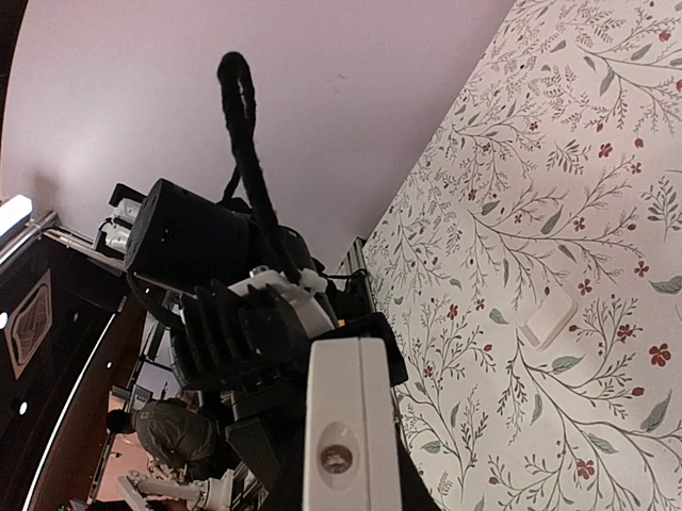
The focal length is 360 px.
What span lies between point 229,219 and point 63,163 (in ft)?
2.496

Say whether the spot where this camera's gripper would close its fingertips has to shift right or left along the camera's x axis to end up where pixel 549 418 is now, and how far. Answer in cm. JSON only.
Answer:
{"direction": "right", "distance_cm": 16.4}

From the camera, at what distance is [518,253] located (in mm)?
350

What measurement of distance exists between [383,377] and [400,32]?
0.695m

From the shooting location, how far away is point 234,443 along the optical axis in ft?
0.469

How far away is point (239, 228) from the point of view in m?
0.210

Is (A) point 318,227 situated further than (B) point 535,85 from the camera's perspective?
Yes

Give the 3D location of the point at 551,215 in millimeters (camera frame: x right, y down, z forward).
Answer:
(209, -39, 323)

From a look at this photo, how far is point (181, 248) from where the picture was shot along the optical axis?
181mm

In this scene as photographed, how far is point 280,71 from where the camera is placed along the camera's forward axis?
0.621 metres

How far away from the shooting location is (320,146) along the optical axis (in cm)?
70.8

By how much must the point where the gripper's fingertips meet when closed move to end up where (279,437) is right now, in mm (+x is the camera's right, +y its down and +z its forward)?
(-30, 31, 59)

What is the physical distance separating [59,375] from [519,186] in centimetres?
542.1

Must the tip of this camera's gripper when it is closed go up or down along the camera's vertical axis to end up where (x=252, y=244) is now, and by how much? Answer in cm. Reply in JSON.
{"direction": "up", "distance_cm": 5.9}

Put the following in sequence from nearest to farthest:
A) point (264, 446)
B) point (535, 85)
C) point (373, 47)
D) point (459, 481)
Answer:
point (264, 446) → point (459, 481) → point (535, 85) → point (373, 47)

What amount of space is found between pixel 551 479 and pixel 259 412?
9.04 inches

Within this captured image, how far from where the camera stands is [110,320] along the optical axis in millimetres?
4242

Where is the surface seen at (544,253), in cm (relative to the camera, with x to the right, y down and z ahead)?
(19.5, -0.1, 31.6)

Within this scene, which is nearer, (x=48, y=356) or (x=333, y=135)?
(x=333, y=135)

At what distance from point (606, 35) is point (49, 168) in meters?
1.075

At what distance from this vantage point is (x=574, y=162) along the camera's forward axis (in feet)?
1.016

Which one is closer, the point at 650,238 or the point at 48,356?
the point at 650,238

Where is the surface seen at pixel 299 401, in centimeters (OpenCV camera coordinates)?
(-1.9, 6.5, 15.1)

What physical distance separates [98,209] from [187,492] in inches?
32.56

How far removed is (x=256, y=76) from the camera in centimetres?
62.1

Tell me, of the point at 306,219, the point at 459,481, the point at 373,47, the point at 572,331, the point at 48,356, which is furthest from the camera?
the point at 48,356

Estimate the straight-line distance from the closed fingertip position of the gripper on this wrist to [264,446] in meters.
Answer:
0.067
